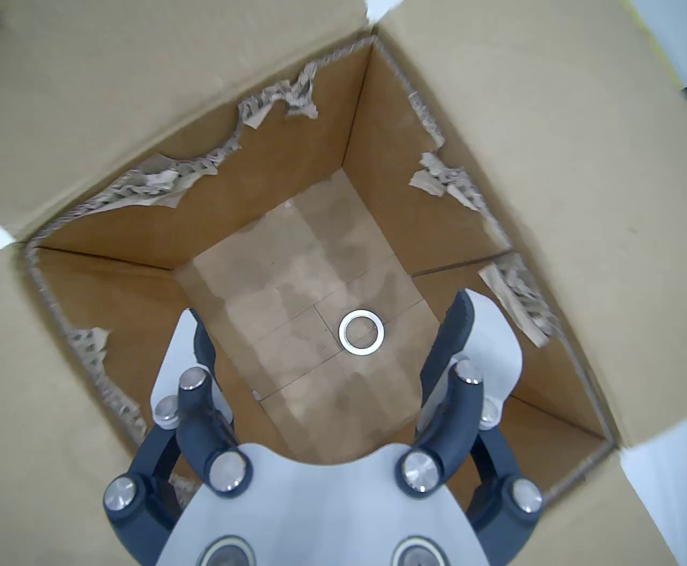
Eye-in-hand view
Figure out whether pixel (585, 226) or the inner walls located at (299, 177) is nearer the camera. pixel (585, 226)
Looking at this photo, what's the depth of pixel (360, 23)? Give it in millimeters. 134
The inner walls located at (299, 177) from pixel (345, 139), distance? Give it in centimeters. 5.5
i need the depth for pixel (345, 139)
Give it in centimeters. 22.4
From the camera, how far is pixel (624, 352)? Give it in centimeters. 13.4
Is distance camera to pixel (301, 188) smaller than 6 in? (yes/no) no
